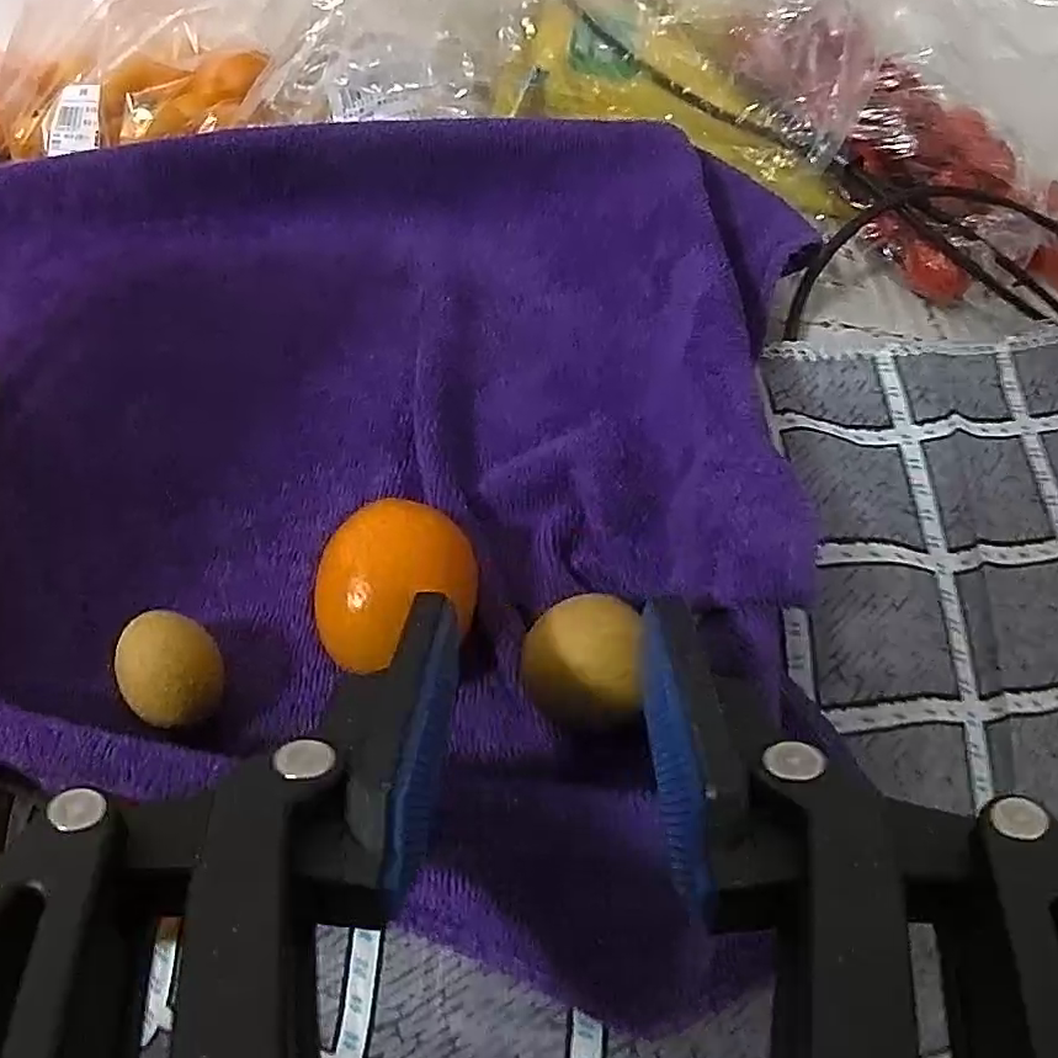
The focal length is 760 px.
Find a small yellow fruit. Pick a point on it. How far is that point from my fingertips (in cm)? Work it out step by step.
Where the fingertips would meet: at (554, 634), depth ≈ 12.9 cm
Small yellow fruit: at (581, 659), depth ≈ 12.9 cm
Ahead = object depth − fingertip depth = 12.9 − 12.9 = 0.0 cm
Right of the fingertips ≈ 0.5 cm
Down from the fingertips ≈ 0.5 cm
Straight-line distance = √(ahead² + right² + down²) = √(0.0² + 0.5² + 0.5²) = 0.7 cm
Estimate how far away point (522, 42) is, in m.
0.248
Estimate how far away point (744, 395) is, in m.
0.155
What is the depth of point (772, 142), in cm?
23.8
